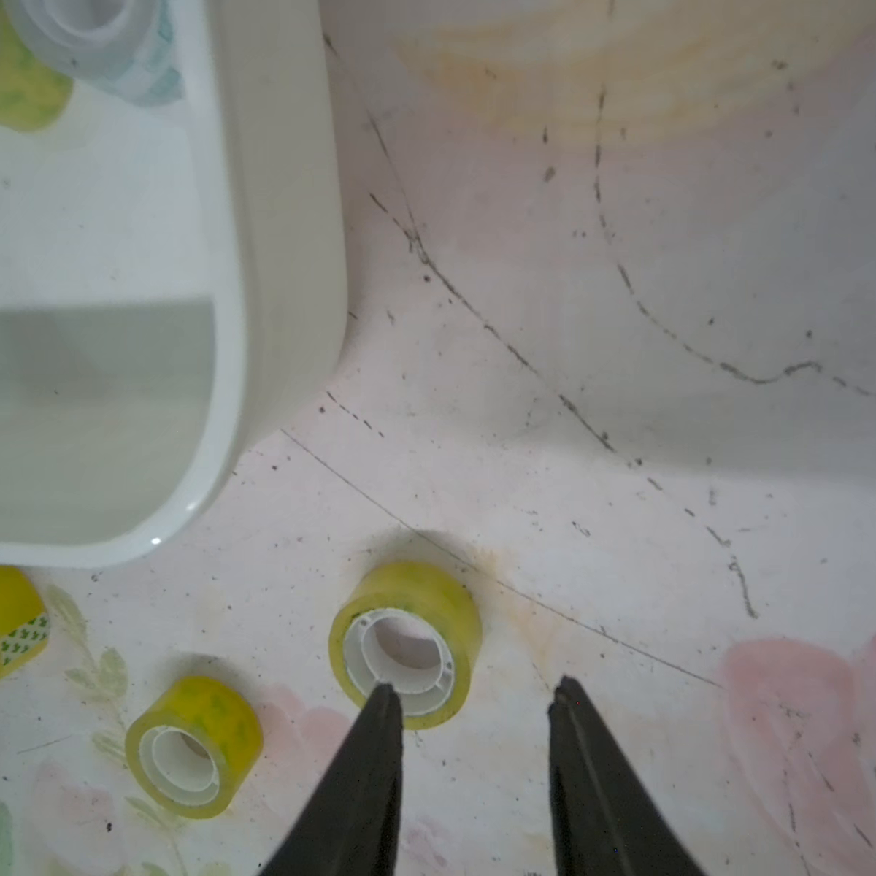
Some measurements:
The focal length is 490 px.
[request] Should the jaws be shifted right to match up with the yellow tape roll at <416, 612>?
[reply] No
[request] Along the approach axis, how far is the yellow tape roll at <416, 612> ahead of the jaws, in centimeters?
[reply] 4.3
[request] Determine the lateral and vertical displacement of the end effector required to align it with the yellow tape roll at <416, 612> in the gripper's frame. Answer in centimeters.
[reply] left 1.7 / down 2.1
